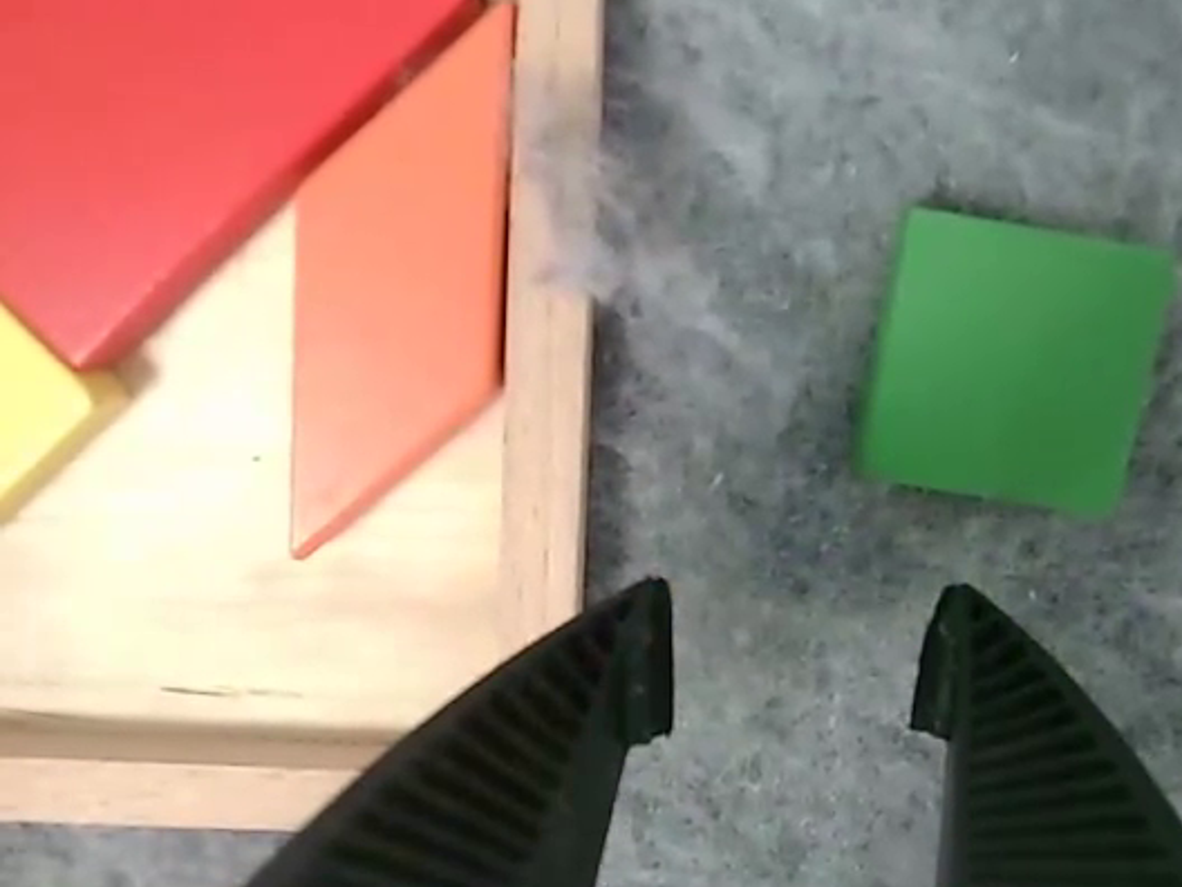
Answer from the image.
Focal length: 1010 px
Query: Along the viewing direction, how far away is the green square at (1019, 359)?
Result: Maybe 13.9 centimeters.
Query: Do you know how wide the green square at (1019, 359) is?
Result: It's about 3.8 centimeters across.
